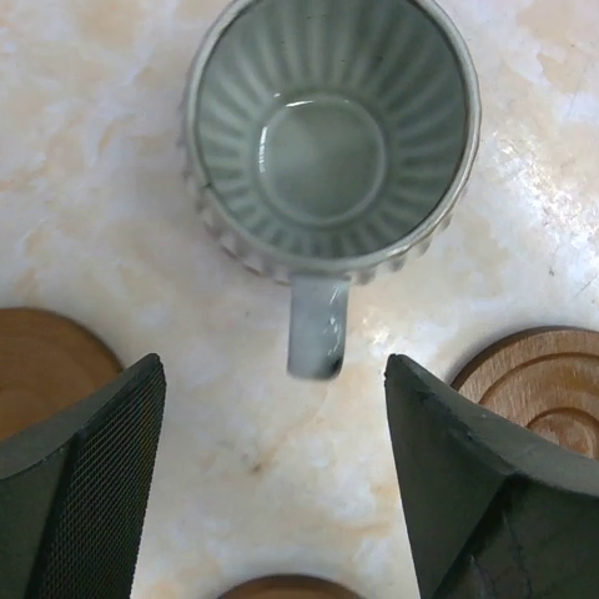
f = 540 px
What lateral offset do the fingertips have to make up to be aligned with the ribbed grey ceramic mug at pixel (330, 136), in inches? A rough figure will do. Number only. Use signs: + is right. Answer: 1
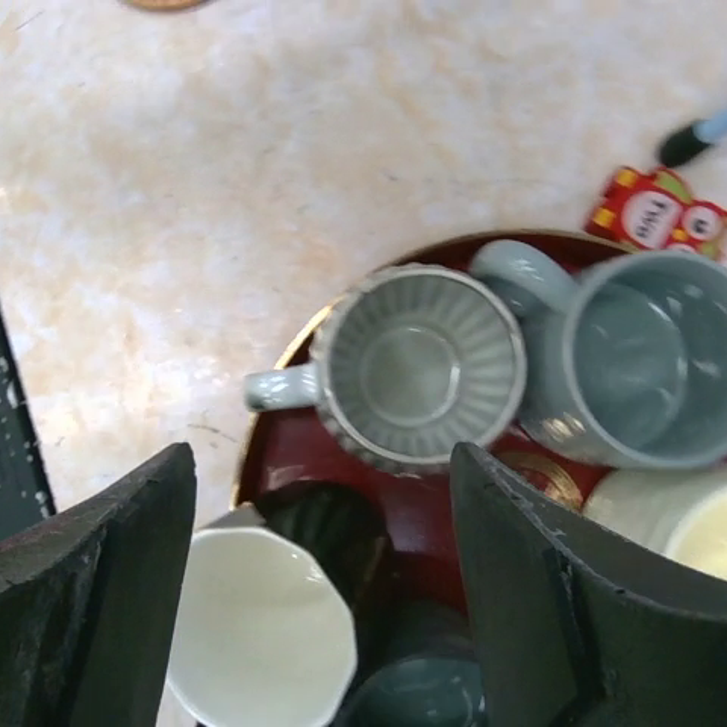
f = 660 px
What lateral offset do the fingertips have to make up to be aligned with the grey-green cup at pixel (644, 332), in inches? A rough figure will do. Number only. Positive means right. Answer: 7
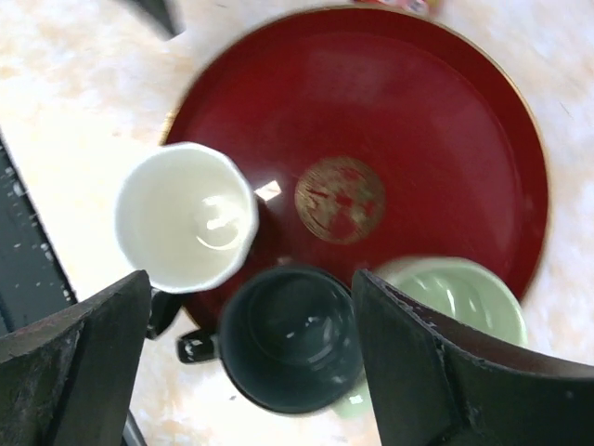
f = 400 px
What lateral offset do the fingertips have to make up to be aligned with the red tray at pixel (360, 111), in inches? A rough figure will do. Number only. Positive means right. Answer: 3
